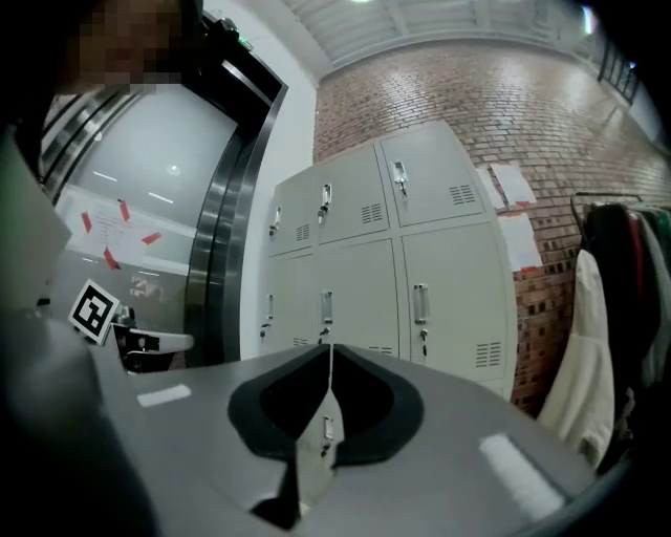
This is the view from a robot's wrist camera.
What distance separates pixel (x=442, y=149) from the camera? Give it in cm. A rough figure will do. Reply in plain English.
42 centimetres or so.
Q: distance between pixel (x=298, y=163) and pixel (x=288, y=151)? Give it in cm. A rough figure will do. Reply in plain English.
About 12 centimetres.
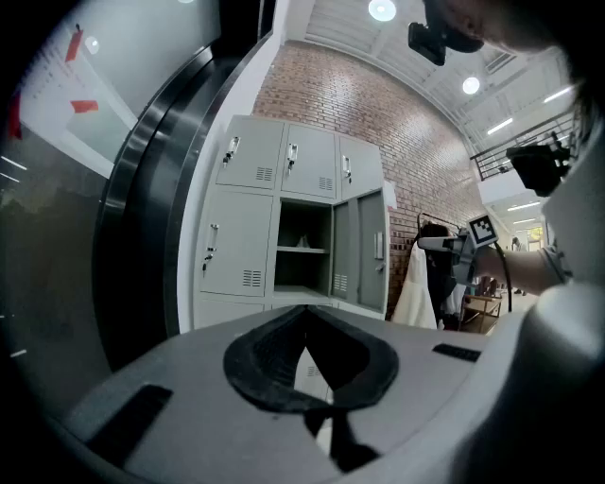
What distance separates pixel (x=265, y=167) from the camera? Give it in cm. A rough figure will do. Reply in plain English.
59 centimetres or so.
Q: distance between pixel (x=265, y=167) and pixel (x=255, y=223)? Give it in cm. A rough figure will do. Reply in plain English.
About 26 centimetres.
